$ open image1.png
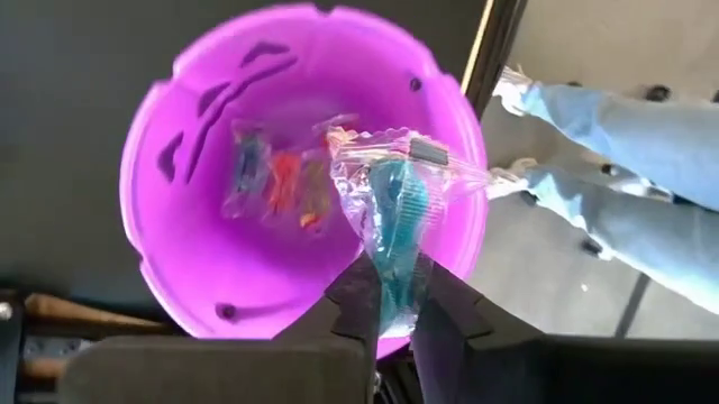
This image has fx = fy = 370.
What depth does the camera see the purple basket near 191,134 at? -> 20.9 cm
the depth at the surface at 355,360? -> 3.5 cm
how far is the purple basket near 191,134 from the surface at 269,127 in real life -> 7.5 cm
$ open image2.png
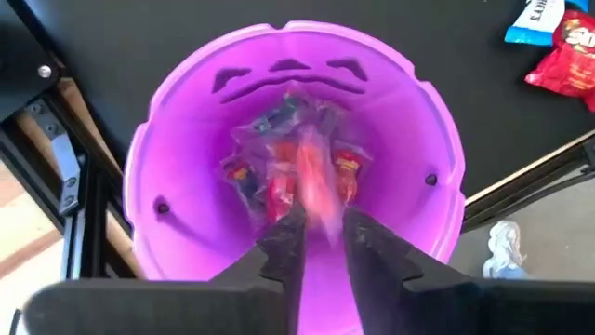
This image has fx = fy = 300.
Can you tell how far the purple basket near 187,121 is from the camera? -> 18.4 cm
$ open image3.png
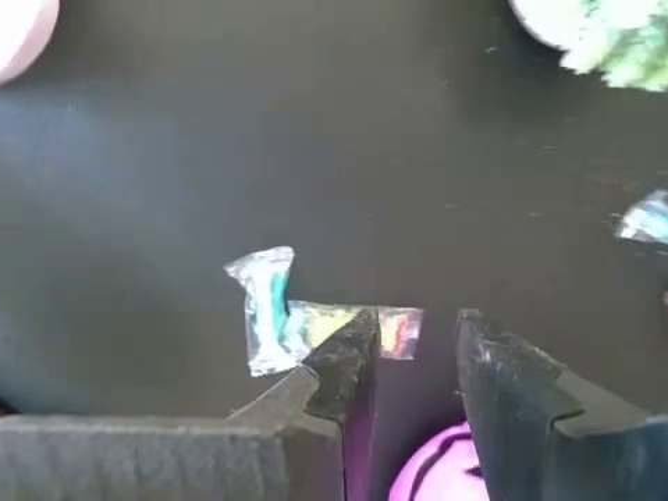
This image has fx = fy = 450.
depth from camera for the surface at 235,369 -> 28.3 cm
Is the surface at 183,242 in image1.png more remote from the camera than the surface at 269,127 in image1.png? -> no
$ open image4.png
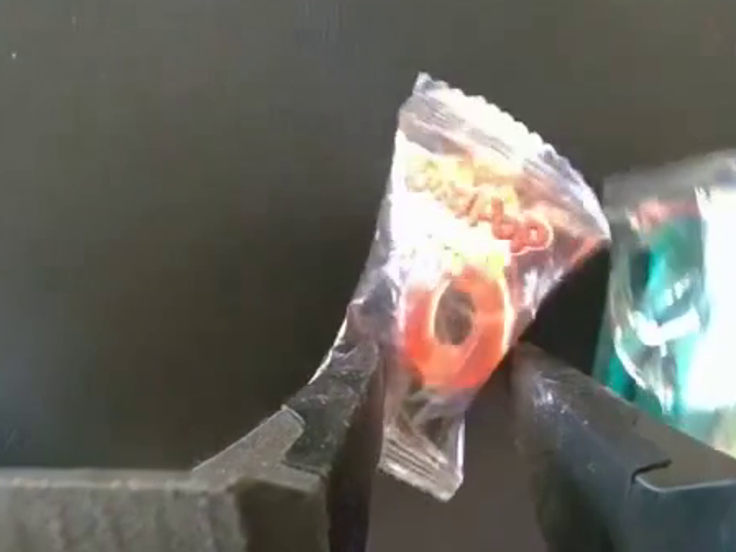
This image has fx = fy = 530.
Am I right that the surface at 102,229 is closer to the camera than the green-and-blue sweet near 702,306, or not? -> no
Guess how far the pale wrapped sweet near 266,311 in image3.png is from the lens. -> 27.7 cm
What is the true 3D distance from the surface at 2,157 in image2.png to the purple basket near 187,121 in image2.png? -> 22.7 cm
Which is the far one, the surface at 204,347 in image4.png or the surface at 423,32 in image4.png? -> the surface at 204,347 in image4.png
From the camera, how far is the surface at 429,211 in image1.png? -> 9.3 cm
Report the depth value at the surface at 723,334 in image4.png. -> 8.4 cm
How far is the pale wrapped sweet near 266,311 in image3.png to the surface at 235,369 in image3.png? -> 4.2 cm
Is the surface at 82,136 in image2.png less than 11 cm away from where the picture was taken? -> no
